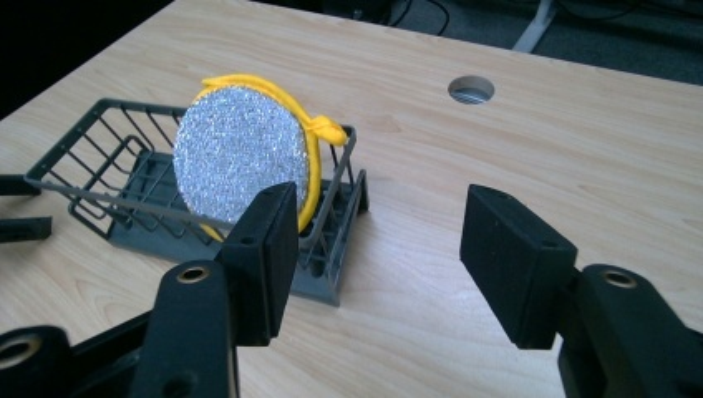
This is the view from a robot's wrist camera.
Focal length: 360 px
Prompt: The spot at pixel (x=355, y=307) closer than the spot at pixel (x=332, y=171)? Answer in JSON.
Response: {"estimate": true}

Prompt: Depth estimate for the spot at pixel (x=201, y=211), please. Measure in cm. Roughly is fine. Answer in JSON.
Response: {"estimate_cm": 26}

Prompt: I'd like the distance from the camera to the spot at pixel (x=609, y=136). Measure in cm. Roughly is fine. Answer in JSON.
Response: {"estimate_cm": 34}

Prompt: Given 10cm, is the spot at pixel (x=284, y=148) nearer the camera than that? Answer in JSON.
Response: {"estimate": false}

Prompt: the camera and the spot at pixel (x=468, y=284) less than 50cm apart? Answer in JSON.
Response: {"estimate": true}

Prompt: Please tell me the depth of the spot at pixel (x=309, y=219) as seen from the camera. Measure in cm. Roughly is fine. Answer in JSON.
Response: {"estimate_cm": 24}

